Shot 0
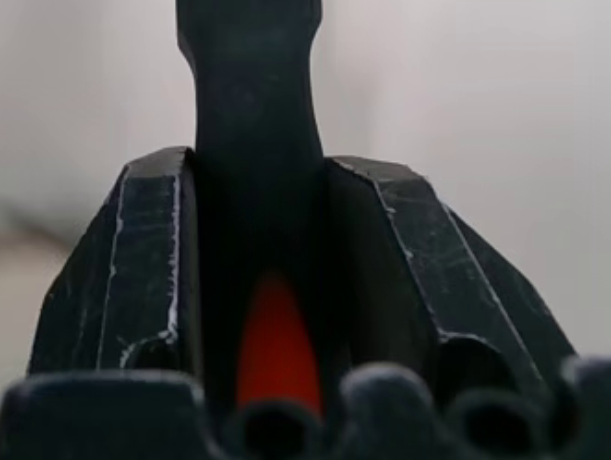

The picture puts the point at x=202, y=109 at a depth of 9.9 centimetres.
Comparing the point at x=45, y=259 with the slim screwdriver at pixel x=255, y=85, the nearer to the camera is the slim screwdriver at pixel x=255, y=85.
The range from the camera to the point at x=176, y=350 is 6.2 centimetres.
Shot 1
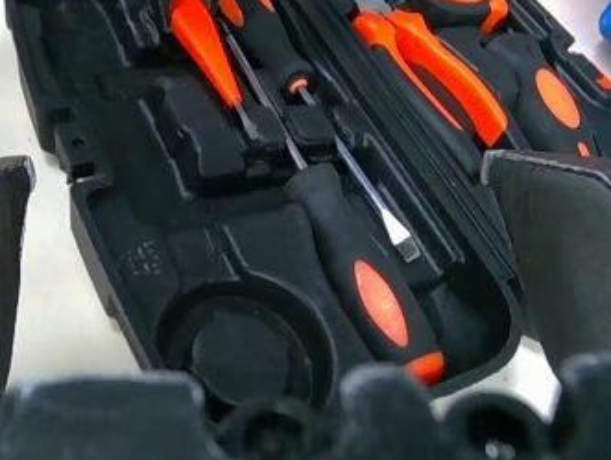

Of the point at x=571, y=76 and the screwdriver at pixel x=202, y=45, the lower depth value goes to the screwdriver at pixel x=202, y=45.
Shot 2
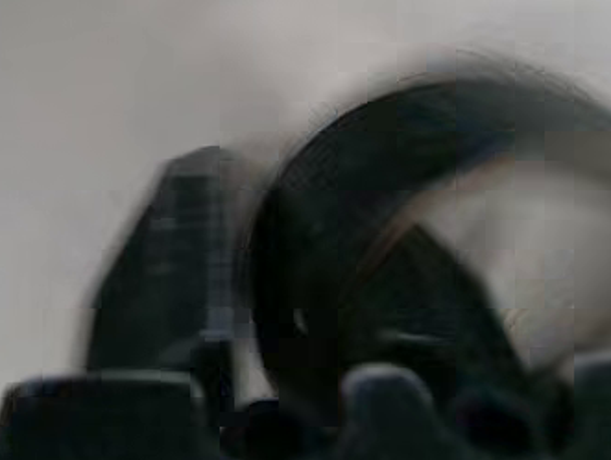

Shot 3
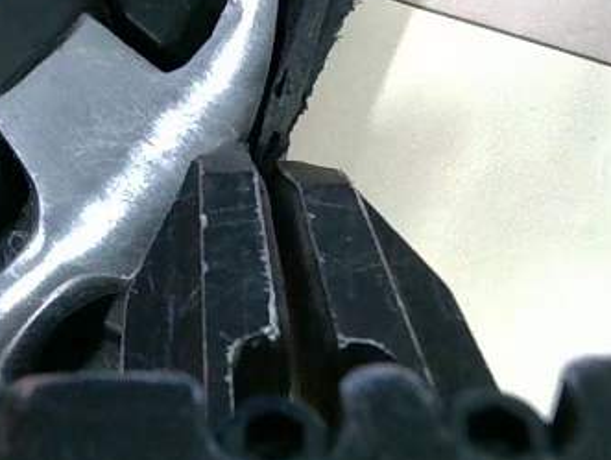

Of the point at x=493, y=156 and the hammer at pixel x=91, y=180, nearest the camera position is the hammer at pixel x=91, y=180.
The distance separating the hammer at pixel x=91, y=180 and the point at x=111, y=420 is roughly 5.8 centimetres.
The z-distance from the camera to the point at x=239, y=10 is 11.4 centimetres.
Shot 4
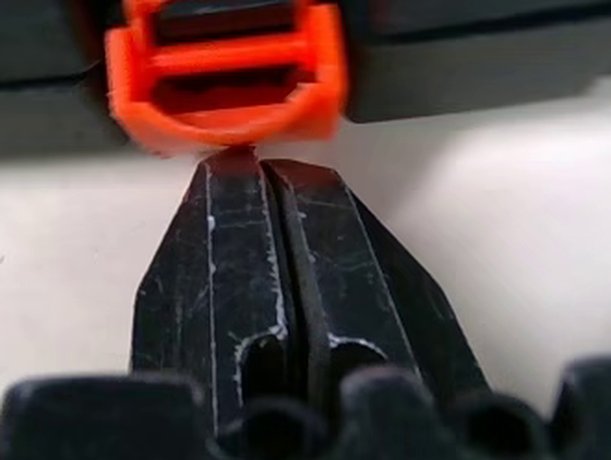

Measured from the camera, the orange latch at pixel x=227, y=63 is 8.4 centimetres away.
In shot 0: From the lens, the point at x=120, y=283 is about 6.7 centimetres away.
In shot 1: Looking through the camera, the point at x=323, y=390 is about 22.7 centimetres away.
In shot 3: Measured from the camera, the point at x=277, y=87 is 11.5 centimetres away.
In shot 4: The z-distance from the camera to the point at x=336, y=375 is 6.6 centimetres.
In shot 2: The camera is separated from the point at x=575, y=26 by 10.2 centimetres.
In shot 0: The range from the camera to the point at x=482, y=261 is 7.4 centimetres.
